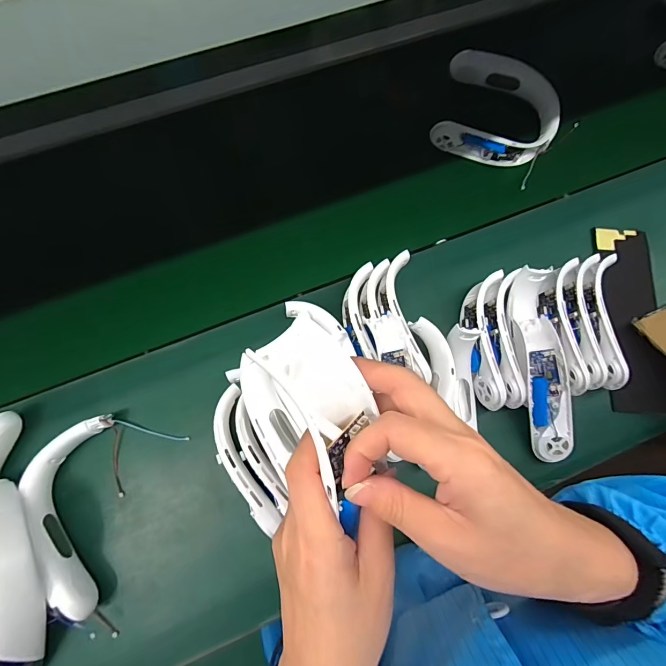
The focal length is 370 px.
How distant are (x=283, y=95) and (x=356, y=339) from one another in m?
0.580

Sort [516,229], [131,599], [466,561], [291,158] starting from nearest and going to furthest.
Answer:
[466,561] → [131,599] → [516,229] → [291,158]

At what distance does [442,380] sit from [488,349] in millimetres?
80

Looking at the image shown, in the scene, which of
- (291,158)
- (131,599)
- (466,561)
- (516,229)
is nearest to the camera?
(466,561)

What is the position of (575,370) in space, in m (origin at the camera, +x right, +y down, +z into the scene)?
(0.335, 0.052, 0.518)

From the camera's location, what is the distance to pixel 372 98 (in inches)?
30.60

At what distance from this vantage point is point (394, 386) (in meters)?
0.196

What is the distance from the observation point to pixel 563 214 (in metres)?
0.638

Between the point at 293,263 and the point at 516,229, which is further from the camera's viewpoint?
the point at 293,263

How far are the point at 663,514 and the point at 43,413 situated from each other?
0.659 meters

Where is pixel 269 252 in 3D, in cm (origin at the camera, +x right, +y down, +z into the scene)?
(-14.9, -18.8, 87.8)

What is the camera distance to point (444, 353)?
1.648 ft

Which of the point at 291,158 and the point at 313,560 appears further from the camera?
the point at 291,158

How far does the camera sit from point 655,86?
76.9cm

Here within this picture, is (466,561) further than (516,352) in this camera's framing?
No

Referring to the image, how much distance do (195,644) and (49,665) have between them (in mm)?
164

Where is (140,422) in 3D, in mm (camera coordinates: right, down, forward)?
(-268, 125, 522)

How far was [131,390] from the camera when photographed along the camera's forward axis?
53.3cm

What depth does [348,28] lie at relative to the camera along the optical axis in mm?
1105

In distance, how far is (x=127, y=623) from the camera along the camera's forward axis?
0.461m

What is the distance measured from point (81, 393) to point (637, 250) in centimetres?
88.1

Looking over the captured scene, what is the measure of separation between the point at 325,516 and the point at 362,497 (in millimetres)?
23

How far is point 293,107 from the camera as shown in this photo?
79.2 cm
